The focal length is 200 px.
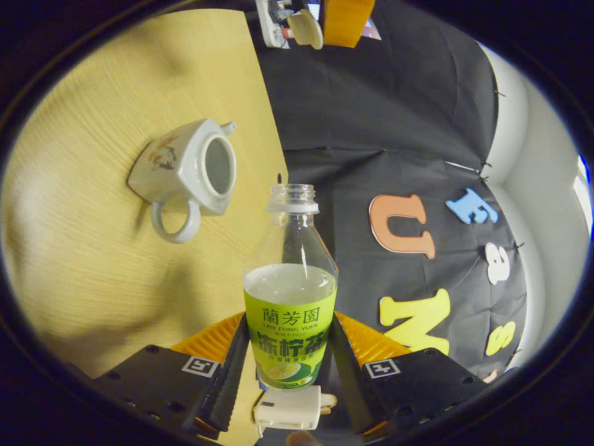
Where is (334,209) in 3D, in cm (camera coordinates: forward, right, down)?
(77.4, 14.9, -6.3)

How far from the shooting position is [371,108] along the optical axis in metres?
0.738

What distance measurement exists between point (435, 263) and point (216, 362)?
0.845 meters

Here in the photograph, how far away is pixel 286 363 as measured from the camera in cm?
10.1

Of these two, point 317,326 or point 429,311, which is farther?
point 429,311

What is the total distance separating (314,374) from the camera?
115 millimetres

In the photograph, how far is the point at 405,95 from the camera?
0.708 metres

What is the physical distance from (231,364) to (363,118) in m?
1.028

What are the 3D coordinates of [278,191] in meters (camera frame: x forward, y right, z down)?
(0.114, -0.011, -0.021)

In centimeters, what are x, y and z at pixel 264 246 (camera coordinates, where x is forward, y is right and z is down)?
(11.1, -1.9, 1.5)

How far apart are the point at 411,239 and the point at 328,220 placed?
1.169 ft

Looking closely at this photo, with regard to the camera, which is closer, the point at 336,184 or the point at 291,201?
the point at 291,201

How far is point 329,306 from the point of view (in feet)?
0.346

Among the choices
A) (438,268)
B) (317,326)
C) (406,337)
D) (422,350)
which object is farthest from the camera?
(438,268)

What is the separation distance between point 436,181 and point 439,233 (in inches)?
15.27

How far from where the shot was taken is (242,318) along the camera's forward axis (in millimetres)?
118

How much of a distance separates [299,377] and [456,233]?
3.245ft

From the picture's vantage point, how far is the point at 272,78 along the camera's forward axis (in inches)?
28.64

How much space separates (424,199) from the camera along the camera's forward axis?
822 mm

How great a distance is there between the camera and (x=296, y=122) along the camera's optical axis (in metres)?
0.826

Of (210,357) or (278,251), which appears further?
(278,251)

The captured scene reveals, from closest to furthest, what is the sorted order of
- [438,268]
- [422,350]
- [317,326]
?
[422,350]
[317,326]
[438,268]

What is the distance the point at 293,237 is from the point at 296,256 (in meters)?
0.012
